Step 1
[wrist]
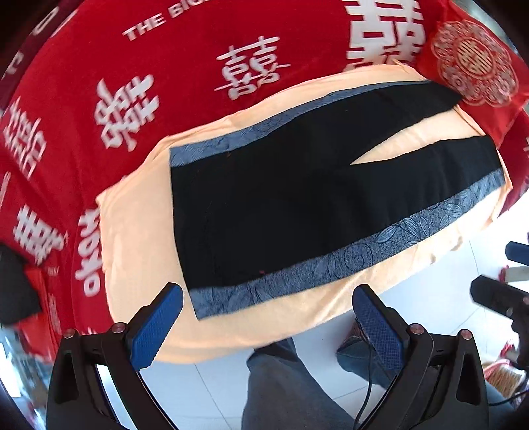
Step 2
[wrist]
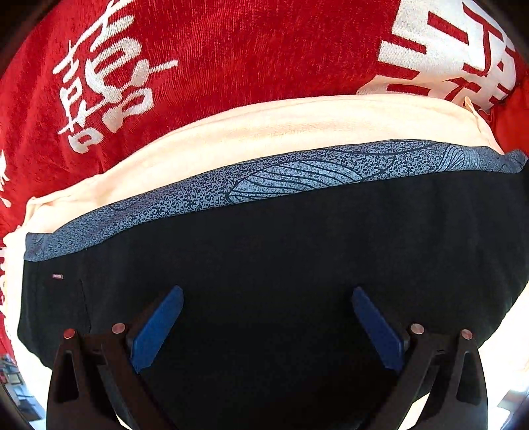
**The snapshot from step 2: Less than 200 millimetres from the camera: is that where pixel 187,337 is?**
yep

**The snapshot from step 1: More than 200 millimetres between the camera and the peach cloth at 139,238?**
yep

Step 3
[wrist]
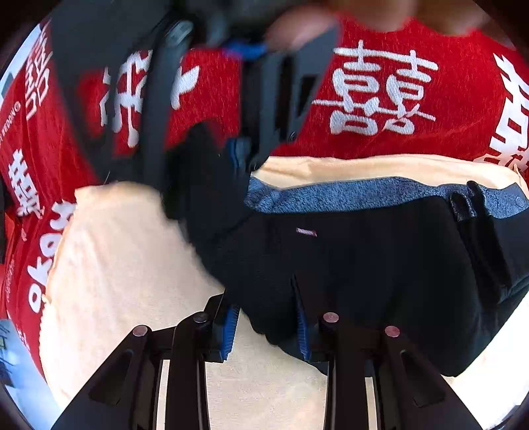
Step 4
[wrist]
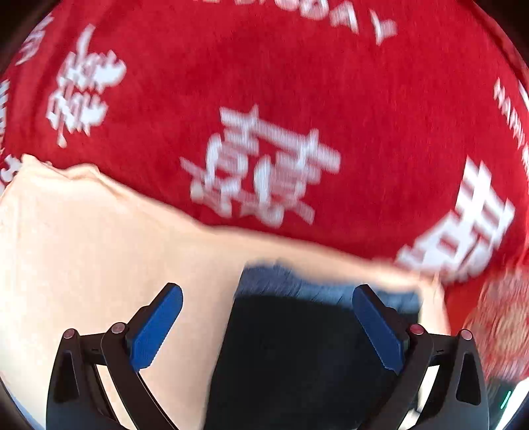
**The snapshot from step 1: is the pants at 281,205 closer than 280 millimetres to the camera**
nope

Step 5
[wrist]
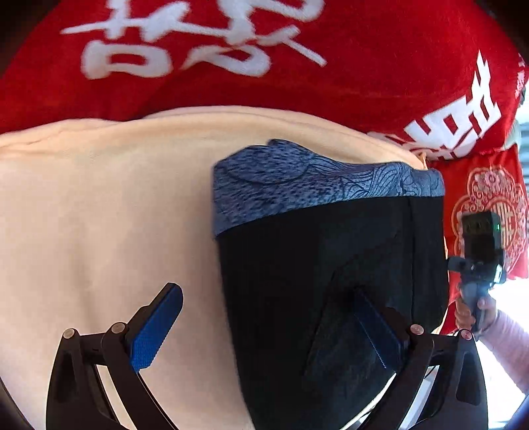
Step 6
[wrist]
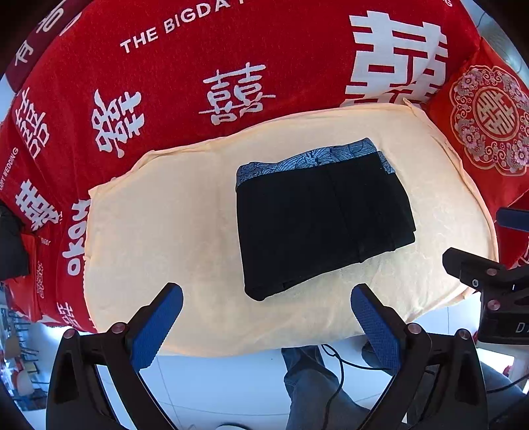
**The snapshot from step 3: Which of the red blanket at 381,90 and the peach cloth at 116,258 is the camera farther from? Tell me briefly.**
The peach cloth is further away.

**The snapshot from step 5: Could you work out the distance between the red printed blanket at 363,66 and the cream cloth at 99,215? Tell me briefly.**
About 237 millimetres apart.

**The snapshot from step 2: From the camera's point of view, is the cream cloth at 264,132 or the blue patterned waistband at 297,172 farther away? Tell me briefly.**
Farther: the cream cloth

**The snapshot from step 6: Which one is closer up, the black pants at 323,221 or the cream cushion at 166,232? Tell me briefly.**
The black pants, I think.

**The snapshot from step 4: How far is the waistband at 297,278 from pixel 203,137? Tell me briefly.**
~196 millimetres

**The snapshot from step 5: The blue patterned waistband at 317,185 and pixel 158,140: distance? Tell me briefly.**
approx 120 millimetres

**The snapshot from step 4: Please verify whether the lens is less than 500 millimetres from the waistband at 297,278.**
yep

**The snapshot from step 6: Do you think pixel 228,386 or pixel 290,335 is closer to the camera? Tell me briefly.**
Pixel 290,335 is closest.

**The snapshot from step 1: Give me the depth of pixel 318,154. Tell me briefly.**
Maybe 363 millimetres.

